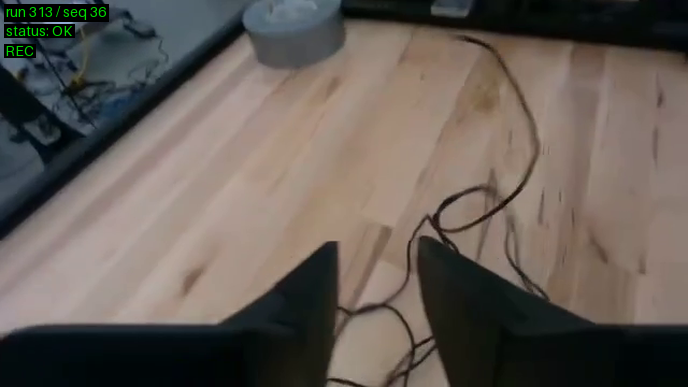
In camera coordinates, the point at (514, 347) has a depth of 5.6 cm.
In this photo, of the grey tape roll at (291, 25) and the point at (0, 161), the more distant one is the point at (0, 161).
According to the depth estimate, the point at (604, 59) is 38.4 cm from the camera.
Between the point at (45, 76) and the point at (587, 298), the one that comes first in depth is the point at (587, 298).
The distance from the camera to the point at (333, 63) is 45.7 cm.
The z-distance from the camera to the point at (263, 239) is 30.7 cm.
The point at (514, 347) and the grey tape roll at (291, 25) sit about 46.3 cm from each other.
